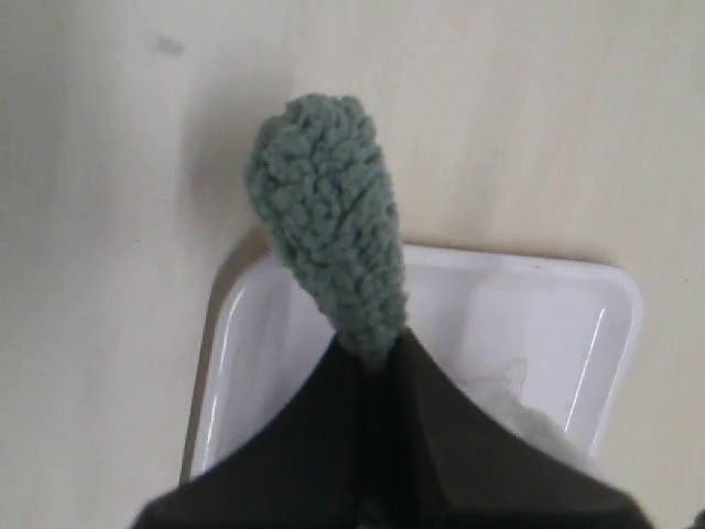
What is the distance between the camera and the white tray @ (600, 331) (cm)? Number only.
26.1
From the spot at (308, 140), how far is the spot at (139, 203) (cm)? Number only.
8.6
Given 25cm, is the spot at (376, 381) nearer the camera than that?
yep
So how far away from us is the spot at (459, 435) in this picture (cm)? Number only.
7.3
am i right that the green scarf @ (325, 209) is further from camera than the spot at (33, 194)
nope
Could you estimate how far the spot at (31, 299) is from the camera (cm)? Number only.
15.4
